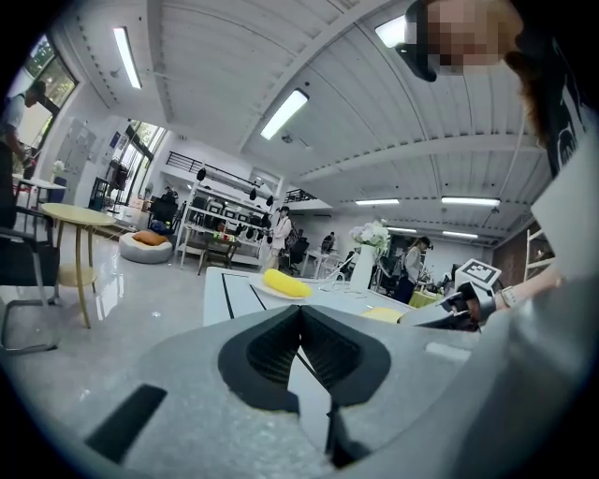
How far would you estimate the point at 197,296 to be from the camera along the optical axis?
1.499 meters

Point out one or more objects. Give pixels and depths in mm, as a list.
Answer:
- banana (285,283): 405 mm

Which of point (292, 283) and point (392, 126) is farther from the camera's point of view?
point (392, 126)

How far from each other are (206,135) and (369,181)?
13.831ft

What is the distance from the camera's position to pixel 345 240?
185.21 inches

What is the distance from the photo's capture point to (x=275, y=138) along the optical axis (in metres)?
2.644

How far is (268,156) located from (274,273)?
385.5cm

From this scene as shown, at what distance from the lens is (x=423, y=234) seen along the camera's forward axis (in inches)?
179.03

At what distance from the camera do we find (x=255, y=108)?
183.2cm

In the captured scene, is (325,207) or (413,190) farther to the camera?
(325,207)

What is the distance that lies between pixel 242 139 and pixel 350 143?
2212 mm

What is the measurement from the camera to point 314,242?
5100 mm

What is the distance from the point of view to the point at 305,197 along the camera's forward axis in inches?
204.97

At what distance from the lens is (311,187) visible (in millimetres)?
4507

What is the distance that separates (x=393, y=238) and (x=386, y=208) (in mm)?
1528

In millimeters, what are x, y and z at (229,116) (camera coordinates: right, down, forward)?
(-1354, -2329, 2069)

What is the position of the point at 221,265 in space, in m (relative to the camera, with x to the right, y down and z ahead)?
(-1.697, 0.611, 2.796)

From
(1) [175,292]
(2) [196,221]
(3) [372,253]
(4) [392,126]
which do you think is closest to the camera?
(3) [372,253]
